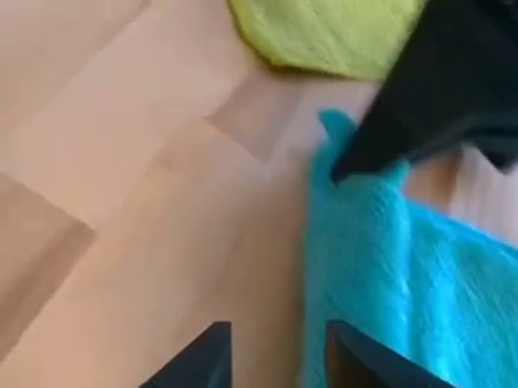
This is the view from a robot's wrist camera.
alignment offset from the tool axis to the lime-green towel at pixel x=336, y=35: right 48 mm / up 82 mm
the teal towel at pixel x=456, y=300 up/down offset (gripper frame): down 31 mm
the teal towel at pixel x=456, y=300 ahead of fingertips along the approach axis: 88 mm
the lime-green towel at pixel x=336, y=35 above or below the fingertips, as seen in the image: above
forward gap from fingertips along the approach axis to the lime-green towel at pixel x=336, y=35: 195 mm
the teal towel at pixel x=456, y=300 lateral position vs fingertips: right 86 mm
